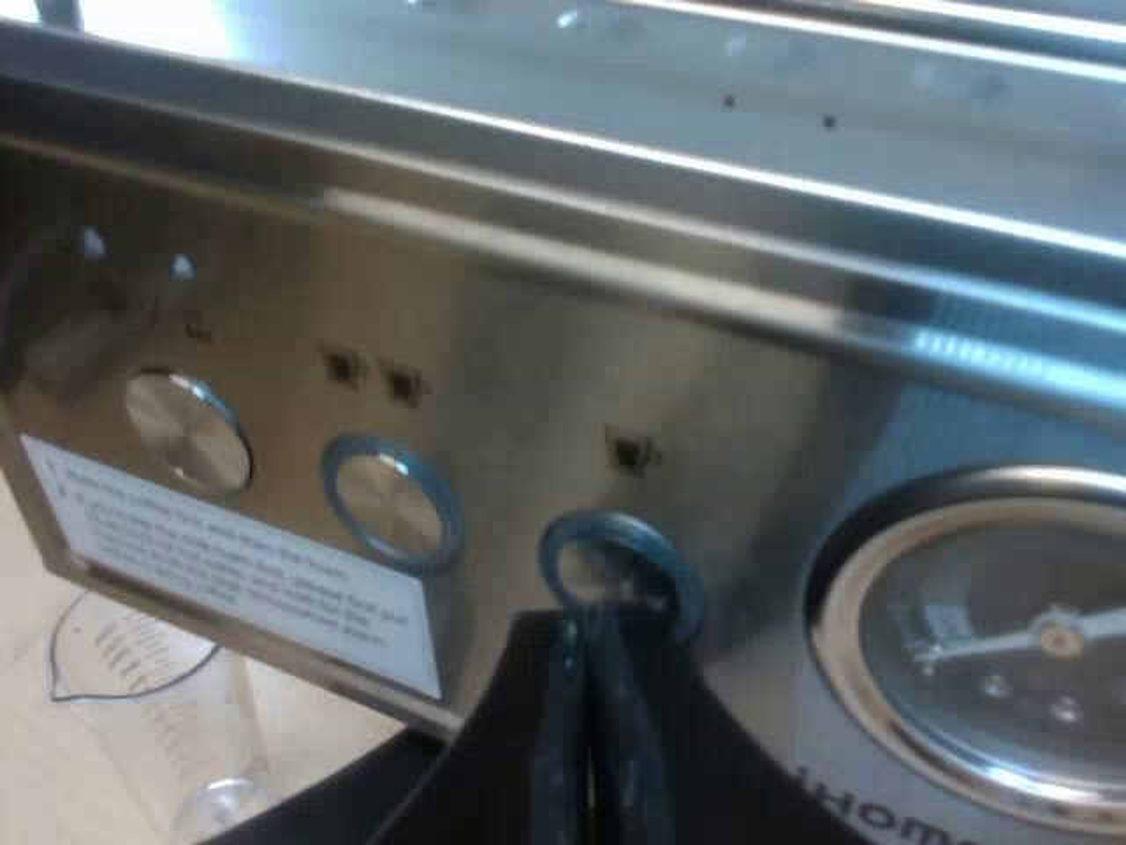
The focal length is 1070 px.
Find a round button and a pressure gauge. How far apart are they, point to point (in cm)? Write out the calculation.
Round button: at (182, 421), depth ≈ 14.0 cm
Pressure gauge: at (968, 599), depth ≈ 10.4 cm
Offset across the image ≈ 9.1 cm
Depth offset = 14.0 - 10.4 = 3.6 cm
Total distance = √(offset across the image² + depth offset²) = √(9.1² + 3.6²) = 9.8 cm
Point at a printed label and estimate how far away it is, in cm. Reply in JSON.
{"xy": [335, 602], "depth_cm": 15.0}
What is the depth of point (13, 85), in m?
0.117
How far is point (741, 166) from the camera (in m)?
0.091
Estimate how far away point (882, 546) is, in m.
0.104
